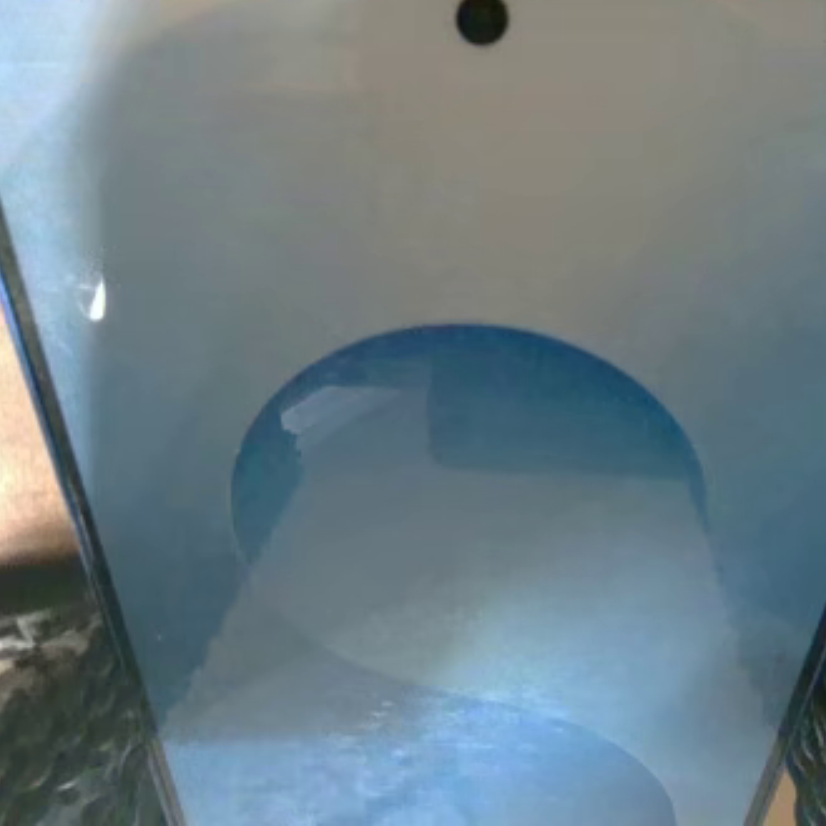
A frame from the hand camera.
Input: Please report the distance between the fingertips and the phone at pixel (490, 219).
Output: about 57 millimetres
